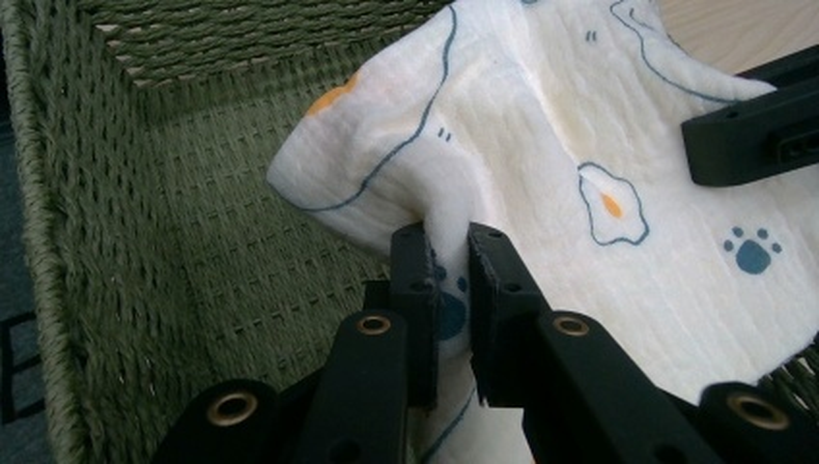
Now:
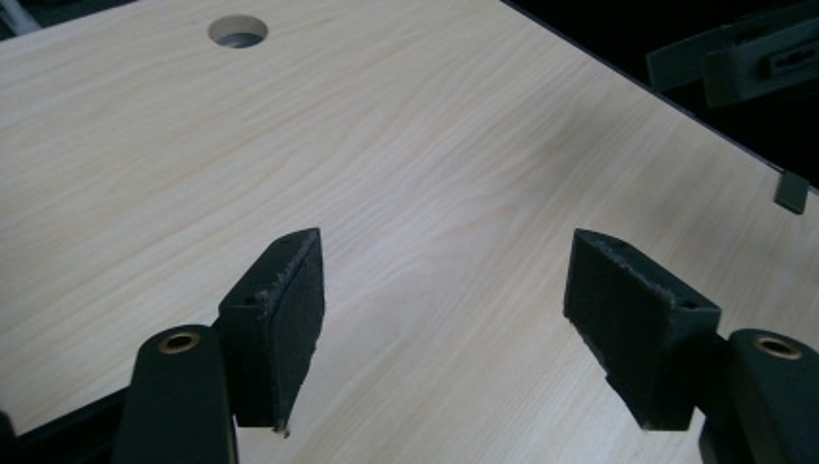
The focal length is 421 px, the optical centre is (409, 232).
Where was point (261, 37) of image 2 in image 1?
out of view
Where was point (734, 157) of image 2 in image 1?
out of view
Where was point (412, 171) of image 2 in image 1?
hidden
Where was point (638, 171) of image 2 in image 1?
out of view
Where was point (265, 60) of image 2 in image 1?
out of view
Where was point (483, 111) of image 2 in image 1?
out of view
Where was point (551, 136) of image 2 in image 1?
out of view
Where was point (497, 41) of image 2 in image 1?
out of view
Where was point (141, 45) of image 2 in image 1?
out of view
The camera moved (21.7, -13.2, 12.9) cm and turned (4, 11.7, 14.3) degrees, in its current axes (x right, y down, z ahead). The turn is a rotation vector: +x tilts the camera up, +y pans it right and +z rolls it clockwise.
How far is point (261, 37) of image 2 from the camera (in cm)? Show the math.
In image 1: out of view, so can't triangulate
Depth by eye ~ 37.8 cm
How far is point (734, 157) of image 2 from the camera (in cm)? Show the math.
In image 1: out of view, so can't triangulate
Depth by eye ~ 35.9 cm
